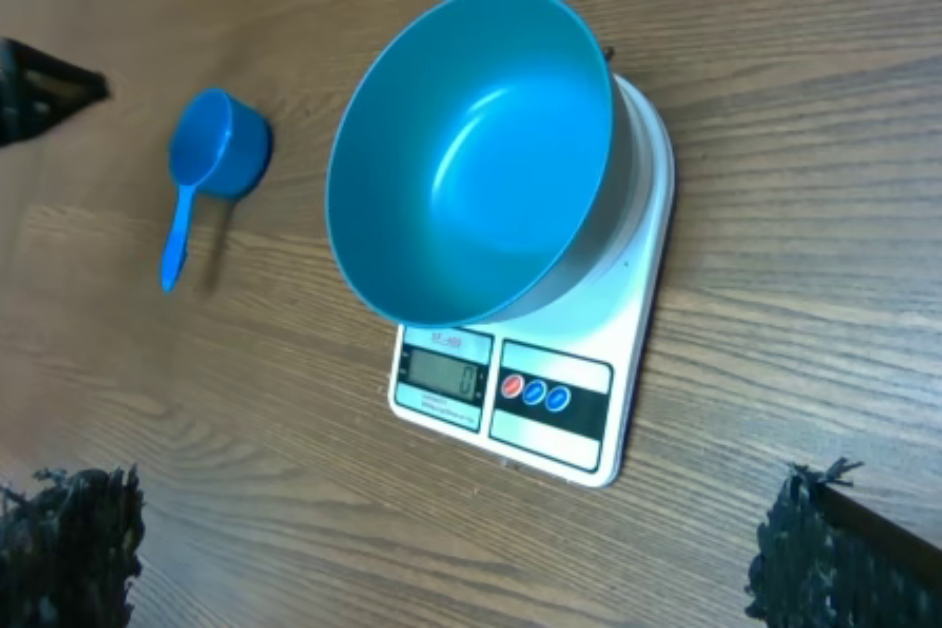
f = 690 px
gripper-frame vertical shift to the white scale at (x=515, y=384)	down by 14.3 cm
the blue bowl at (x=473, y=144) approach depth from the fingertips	31.3 cm
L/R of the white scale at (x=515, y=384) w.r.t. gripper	right
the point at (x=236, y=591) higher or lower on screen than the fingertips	lower
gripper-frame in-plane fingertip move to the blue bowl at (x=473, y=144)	right by 0.5 cm, down by 3.3 cm
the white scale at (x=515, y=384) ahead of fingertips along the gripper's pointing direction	23.4 cm
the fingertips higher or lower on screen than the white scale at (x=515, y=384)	lower
